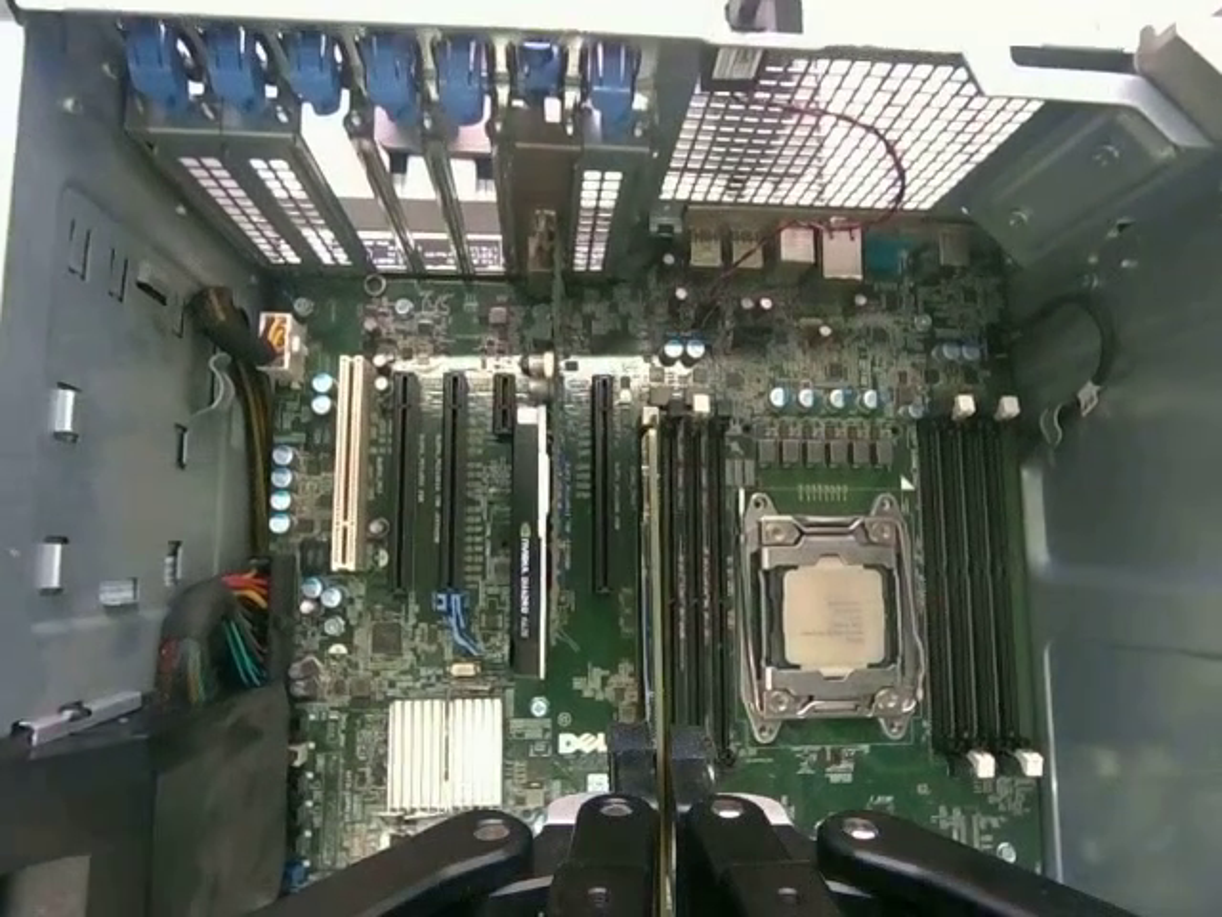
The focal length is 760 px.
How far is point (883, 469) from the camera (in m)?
0.33
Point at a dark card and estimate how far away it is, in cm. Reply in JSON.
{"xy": [529, 554], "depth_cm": 24.4}
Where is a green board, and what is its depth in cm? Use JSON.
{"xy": [755, 352], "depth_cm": 33.1}
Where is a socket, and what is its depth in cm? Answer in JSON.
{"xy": [835, 616], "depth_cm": 31.3}
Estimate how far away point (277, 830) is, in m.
0.26
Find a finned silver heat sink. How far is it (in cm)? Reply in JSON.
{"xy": [443, 751], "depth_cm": 29.2}
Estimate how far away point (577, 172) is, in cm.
23.4
